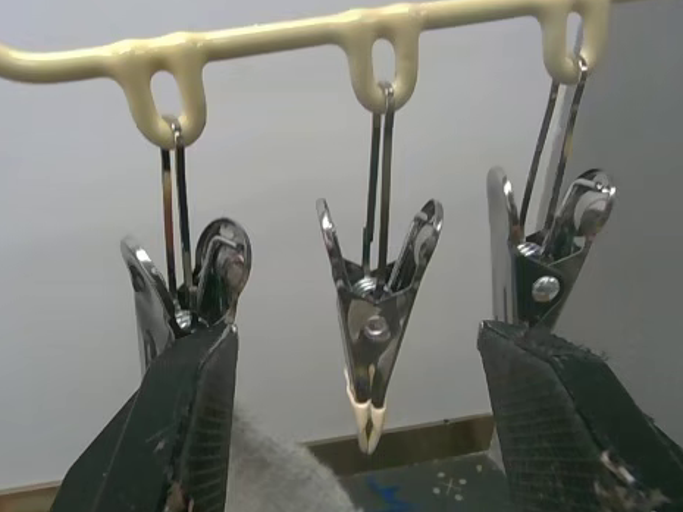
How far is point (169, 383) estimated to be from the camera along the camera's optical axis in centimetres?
7.4

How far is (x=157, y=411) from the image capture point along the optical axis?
69 mm

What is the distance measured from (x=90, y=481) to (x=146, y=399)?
0.012m

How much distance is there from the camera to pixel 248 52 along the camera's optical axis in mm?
118

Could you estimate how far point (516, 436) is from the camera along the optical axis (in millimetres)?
90

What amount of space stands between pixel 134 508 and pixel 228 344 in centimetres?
4.1

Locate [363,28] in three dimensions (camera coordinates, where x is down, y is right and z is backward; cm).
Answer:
(-5.4, 0.5, -14.0)

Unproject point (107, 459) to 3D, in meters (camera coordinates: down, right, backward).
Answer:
(0.023, -0.027, -0.063)

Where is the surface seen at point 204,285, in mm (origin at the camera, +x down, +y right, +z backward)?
(6, -28, -116)

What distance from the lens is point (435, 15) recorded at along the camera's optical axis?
0.459ft

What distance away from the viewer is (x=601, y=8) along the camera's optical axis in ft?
0.472

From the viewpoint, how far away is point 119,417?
0.232ft

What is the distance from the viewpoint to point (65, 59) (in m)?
0.121

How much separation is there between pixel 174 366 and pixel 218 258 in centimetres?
4.4

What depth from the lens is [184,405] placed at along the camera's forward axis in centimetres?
7.0
